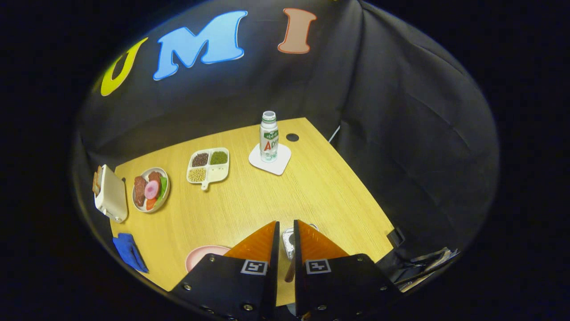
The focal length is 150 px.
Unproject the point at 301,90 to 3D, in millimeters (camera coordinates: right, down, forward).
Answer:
(65, -423, 617)

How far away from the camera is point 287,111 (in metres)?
0.695

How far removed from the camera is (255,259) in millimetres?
70

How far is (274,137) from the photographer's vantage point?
1.497 ft

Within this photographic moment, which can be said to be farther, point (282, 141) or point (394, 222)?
point (394, 222)

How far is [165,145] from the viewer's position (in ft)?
1.714

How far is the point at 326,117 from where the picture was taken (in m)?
0.814

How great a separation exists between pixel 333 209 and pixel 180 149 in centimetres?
67.2

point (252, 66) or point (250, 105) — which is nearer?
point (252, 66)

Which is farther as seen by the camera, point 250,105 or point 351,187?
point 250,105

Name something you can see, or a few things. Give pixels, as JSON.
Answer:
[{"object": "utensil", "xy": [290, 269]}]

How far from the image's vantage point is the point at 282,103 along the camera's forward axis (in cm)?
64.8

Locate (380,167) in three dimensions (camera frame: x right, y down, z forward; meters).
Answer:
(0.545, 0.007, 0.743)

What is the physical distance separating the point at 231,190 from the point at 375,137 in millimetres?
767

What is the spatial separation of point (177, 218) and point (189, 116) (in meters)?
0.468

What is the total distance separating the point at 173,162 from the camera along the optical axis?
0.466 meters

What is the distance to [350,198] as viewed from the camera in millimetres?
467

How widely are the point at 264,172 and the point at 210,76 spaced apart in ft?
1.565
